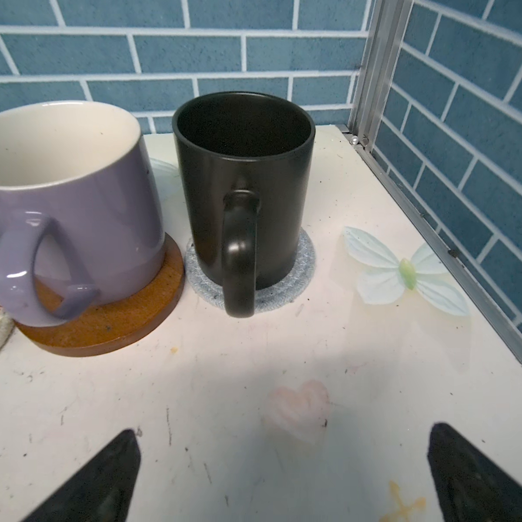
sideways offset the black cup at (242, 135) vs gripper
Use centimetres. 2.6 to the left
Sideways, where's the lavender cup at (48, 165) compared to the fingertips (centimetres)? 14.6 to the left
As the gripper's camera sees it, which way, up or down, to aim at the black cup at (242, 135)? up
Forward gap along the gripper's axis between gripper tips and the black cup at (242, 135) (centimetres)? Digits only. 16.5
